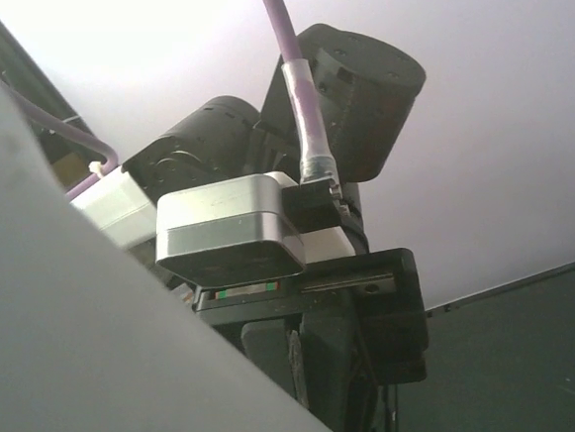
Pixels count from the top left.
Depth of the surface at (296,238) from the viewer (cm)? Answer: 14.9 cm.
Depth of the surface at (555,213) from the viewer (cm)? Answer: 58.7 cm.
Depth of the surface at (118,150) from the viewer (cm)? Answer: 68.6 cm.
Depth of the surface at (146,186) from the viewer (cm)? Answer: 26.7 cm.
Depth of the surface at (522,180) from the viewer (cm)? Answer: 57.5 cm.
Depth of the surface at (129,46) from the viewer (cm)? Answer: 59.9 cm.
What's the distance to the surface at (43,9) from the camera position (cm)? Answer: 60.0 cm.
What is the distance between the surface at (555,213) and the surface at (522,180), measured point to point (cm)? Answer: 7.2 cm.
